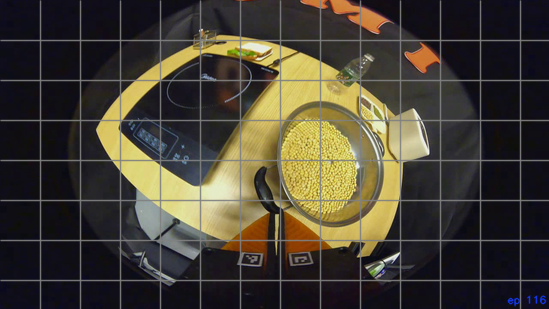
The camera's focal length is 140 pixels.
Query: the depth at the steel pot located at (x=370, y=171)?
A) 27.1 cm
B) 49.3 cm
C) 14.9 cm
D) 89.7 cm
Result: A
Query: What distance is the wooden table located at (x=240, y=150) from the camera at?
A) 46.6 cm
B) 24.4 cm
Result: B
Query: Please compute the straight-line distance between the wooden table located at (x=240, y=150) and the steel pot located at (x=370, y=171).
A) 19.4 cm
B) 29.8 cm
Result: B
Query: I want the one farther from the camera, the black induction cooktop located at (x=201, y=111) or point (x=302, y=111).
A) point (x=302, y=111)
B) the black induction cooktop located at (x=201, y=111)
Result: A
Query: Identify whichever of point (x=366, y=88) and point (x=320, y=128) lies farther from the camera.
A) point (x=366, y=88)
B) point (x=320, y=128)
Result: A
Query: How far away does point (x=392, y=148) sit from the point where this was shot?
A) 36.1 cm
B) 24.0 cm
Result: A
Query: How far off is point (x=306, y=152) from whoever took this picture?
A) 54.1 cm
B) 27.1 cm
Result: B
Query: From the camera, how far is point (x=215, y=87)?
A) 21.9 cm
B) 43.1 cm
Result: A
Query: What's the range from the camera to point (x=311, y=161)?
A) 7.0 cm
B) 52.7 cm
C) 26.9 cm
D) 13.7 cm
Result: C
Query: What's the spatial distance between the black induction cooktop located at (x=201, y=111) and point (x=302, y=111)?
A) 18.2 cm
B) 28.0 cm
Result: A
